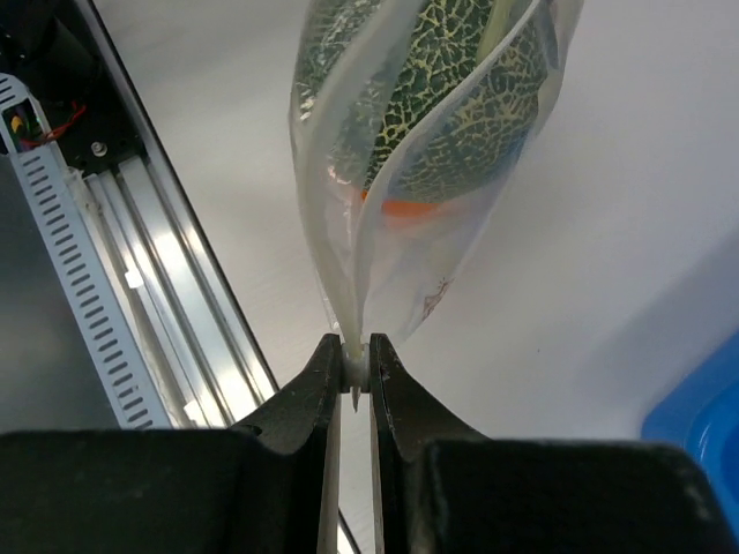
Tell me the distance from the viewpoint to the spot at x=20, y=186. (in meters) Looks like 0.420 m.
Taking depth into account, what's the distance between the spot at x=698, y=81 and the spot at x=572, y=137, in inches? Roughly 5.2 in.
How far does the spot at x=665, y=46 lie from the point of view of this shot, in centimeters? 42.1 cm.
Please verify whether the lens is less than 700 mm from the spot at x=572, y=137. yes
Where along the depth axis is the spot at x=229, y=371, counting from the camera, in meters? Depth: 0.379 m.
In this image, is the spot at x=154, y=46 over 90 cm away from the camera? no
